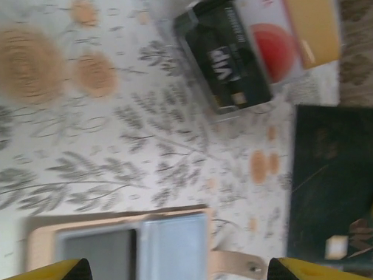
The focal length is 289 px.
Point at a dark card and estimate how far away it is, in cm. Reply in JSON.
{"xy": [335, 173], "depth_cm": 14.9}
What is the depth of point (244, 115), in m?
0.315
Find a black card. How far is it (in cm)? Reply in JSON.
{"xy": [228, 58], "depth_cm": 22.3}
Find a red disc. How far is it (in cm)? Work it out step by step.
Position in the image: (272, 40)
Opposite edges: (267, 23), (287, 73)
Apparent span = sqrt((287 - 267)^2 + (73 - 23)^2) = 54 px
Physical span ≈ 4.3 cm
Distance = focal length * physical span / apparent span = 289 * 4.3 / 54 = 23.0 cm
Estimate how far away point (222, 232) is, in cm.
28.2
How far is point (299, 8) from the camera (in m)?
0.208
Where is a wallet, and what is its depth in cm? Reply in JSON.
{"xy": [166, 269], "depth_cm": 21.4}
